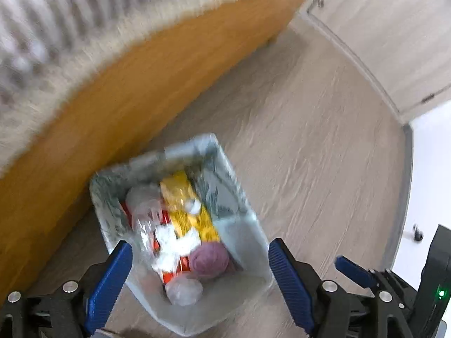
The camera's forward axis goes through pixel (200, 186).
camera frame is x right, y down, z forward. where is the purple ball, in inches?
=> (0.7, 5.1, 14.9)
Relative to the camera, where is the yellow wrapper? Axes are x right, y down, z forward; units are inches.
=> (-1.5, 0.3, 16.0)
